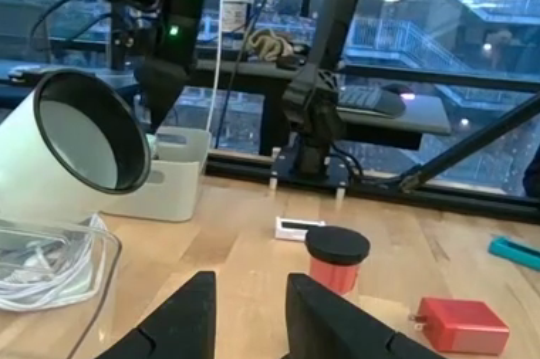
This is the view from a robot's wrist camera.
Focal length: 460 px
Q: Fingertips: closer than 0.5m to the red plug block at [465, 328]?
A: Yes.
